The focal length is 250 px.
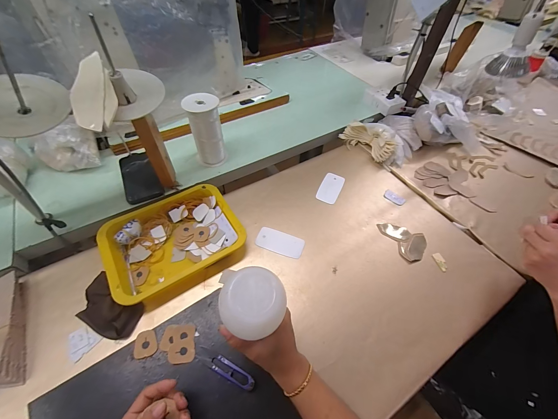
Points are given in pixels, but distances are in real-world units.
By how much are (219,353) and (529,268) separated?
0.536 m

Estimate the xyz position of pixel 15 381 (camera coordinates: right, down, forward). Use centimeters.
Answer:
(-39.3, 25.6, 37.2)

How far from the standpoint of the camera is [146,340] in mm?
398

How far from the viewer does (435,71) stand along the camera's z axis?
37.65 inches

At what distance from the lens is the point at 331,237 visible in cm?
56.1

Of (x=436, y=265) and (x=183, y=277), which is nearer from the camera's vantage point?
(x=183, y=277)

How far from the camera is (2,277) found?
1.449 feet

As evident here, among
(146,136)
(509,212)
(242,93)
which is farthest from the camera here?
(242,93)

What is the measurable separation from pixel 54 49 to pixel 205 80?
0.342 m

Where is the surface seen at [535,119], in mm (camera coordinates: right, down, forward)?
(896, -315, 868)

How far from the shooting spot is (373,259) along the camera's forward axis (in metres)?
0.532

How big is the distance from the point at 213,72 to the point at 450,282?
2.717 feet

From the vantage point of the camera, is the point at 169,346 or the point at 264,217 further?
the point at 264,217

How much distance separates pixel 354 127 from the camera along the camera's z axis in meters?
0.735

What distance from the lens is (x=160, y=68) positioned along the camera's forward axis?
1.972ft

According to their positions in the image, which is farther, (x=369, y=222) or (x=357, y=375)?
(x=369, y=222)

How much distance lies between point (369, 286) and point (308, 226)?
7.11 inches

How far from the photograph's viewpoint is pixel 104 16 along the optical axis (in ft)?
1.805

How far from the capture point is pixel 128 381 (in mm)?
372

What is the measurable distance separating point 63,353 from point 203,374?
23.7cm

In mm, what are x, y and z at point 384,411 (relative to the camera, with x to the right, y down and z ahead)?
(158, 304, 375)

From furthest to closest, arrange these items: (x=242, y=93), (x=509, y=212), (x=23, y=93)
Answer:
1. (x=242, y=93)
2. (x=509, y=212)
3. (x=23, y=93)

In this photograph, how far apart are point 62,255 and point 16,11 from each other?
0.485 m
